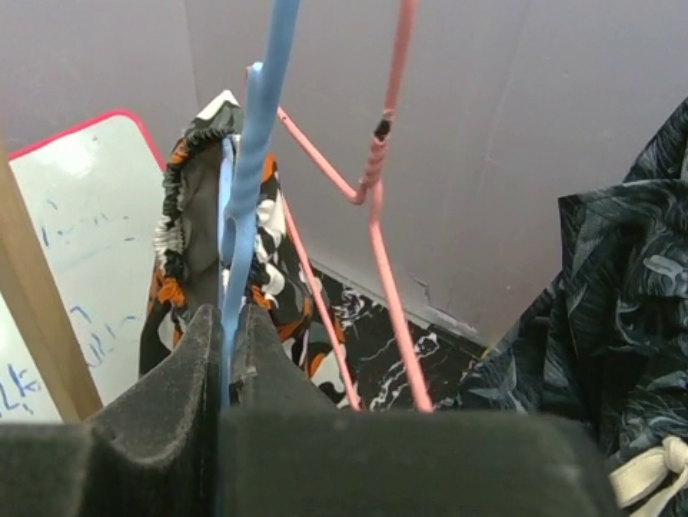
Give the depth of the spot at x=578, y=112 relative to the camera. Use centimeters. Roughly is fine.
I'd say 56 cm.

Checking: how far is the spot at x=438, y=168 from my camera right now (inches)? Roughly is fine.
27 in or so.

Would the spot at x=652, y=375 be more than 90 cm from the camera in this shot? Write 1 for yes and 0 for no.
0

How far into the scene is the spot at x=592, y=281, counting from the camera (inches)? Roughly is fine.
Close to 17 in.

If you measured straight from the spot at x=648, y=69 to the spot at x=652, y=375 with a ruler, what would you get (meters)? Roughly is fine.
Just about 0.26 m.

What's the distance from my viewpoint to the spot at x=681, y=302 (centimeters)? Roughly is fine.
Looks like 37 cm.

